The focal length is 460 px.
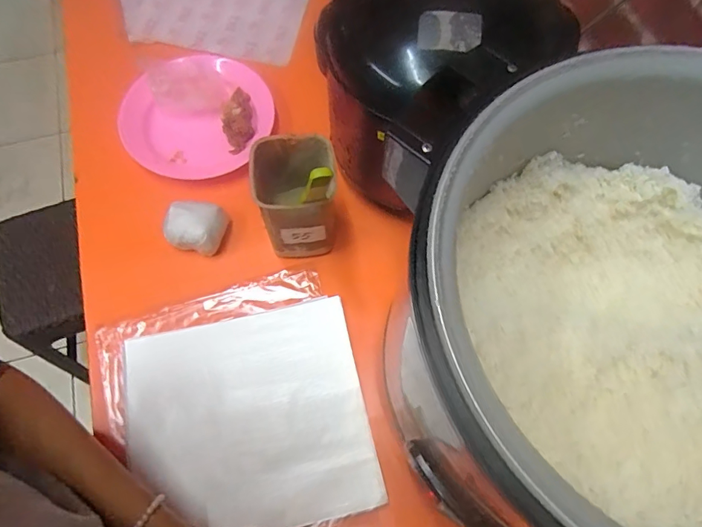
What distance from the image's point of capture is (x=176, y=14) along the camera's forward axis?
0.834 meters

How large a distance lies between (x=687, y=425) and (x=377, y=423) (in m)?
0.318

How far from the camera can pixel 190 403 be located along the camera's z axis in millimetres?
539

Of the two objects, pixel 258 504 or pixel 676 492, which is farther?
pixel 258 504

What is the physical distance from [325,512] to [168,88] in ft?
2.098

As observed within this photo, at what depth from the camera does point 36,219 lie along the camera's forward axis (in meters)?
1.025

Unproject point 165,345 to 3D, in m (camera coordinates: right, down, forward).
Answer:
(-0.233, 0.103, 0.572)

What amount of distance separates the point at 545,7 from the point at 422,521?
0.598 metres

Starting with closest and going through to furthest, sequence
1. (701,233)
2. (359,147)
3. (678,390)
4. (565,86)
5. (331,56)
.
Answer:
1. (565,86)
2. (678,390)
3. (701,233)
4. (331,56)
5. (359,147)

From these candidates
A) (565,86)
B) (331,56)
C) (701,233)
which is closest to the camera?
(565,86)

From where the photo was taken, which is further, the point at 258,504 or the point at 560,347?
the point at 258,504

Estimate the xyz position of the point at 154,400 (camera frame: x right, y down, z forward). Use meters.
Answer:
(-0.233, 0.162, 0.540)

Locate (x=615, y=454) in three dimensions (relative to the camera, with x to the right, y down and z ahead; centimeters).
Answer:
(21.3, 15.4, 36.6)

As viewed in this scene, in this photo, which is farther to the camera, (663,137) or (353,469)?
(353,469)

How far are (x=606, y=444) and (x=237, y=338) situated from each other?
1.351 ft

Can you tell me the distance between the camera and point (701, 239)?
43.2cm

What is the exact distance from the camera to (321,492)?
50.2 centimetres

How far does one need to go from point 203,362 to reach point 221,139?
34.2 cm

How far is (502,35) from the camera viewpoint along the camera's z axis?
1.756ft

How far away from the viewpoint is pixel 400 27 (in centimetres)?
49.4

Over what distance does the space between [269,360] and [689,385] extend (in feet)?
1.395

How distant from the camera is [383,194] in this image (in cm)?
62.3

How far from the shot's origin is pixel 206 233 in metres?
0.590
